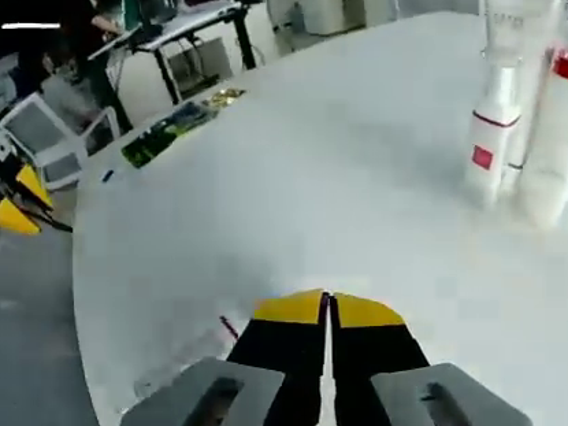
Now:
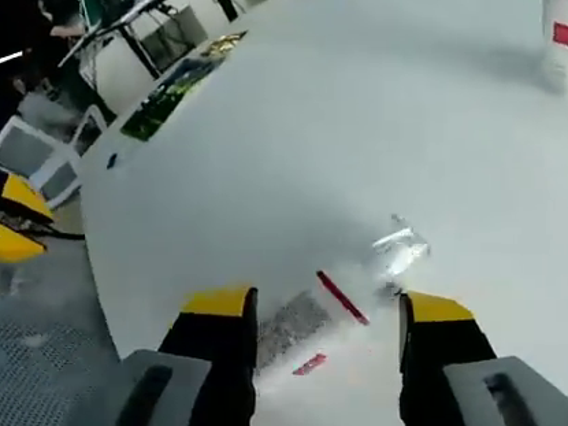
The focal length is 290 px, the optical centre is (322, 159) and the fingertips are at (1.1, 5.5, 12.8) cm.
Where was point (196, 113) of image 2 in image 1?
[184, 155]
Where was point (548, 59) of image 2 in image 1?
[469, 178]
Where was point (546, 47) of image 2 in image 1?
[468, 166]
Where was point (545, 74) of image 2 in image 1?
[469, 191]
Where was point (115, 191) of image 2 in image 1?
[105, 206]
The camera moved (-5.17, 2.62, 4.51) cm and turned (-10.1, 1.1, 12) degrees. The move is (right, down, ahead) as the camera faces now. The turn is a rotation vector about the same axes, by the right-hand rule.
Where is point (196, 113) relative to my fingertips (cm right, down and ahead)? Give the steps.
In image 1: (184, 155)
Lens distortion: too large to triangulate
Depth ~ 28.0 cm
Right of the camera ~ -13.2 cm
Down from the camera ~ -4.9 cm
From the fingertips = (right, down, depth) - fingertips = (-13.2, -4.9, 28.0) - (1.1, 5.5, 12.8) = (-14.3, -10.4, 15.2) cm
If I closed now, would that point be between the fingertips? no
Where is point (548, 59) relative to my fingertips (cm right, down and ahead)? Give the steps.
In image 1: (469, 178)
Lens distortion: too large to triangulate
Depth ~ 14.6 cm
Right of the camera ~ 15.6 cm
Down from the camera ~ -6.9 cm
From the fingertips = (right, down, depth) - fingertips = (15.6, -6.9, 14.6) - (1.1, 5.5, 12.8) = (14.5, -12.4, 1.8) cm
If I closed now, would that point be between the fingertips? no
